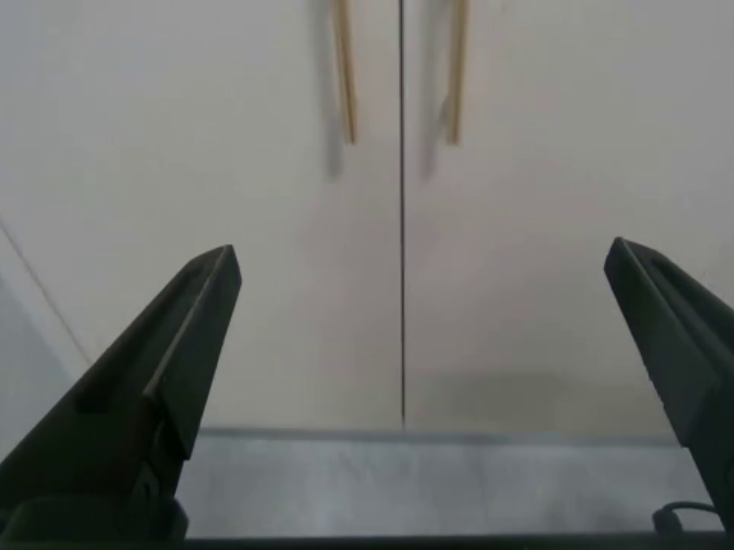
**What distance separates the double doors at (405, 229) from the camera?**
~49 cm

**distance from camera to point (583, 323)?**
~56 cm

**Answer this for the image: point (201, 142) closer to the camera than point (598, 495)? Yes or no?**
Yes

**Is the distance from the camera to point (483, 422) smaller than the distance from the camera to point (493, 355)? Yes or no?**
No

